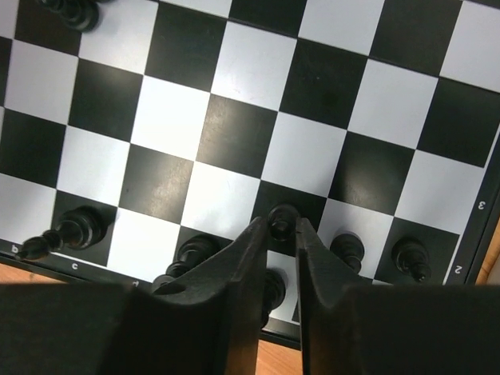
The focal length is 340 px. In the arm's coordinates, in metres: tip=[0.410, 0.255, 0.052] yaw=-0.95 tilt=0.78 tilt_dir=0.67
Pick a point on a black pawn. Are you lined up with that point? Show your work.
Black pawn: pixel (409, 253)
Where the gripper would land, going straight down: (282, 223)
Offset right in the picture ≈ 0.056 m
Offset up in the picture ≈ -0.012 m
Picture right, in the arm's axes = (cos(yaw), sin(yaw)) = (cos(-0.95), sin(-0.95)) = (0.582, -0.813)
Picture up, in the arm's axes = (-sin(yaw), cos(yaw)) = (0.813, 0.582)
Move = offset right × picture right + offset up × picture up = 0.056 × (0.582, -0.813) + (-0.012) × (0.813, 0.582) = (0.023, -0.053) m
Goal = tip + move = (0.410, 0.255) + (0.023, -0.053) = (0.433, 0.202) m
Distance to move = √(0.023² + (-0.053)²) = 0.058 m
Lined up (within 0.02 m)? 0.058 ≥ 0.02, so no
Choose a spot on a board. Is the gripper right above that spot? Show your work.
Board: pixel (341, 103)
Where the gripper would land, going straight down: (282, 223)
Offset right in the picture ≈ 0.026 m
Offset up in the picture ≈ 0.053 m
Picture right, in the arm's axes = (cos(yaw), sin(yaw)) = (cos(-0.95), sin(-0.95)) = (0.582, -0.813)
Picture up, in the arm's axes = (-sin(yaw), cos(yaw)) = (0.813, 0.582)
Move = offset right × picture right + offset up × picture up = 0.026 × (0.582, -0.813) + 0.053 × (0.813, 0.582) = (0.058, 0.010) m
Goal = tip + move = (0.410, 0.255) + (0.058, 0.010) = (0.468, 0.265) m
Distance to move = √(0.058² + 0.010²) = 0.059 m
Lined up (within 0.02 m)? 0.059 ≥ 0.02, so no
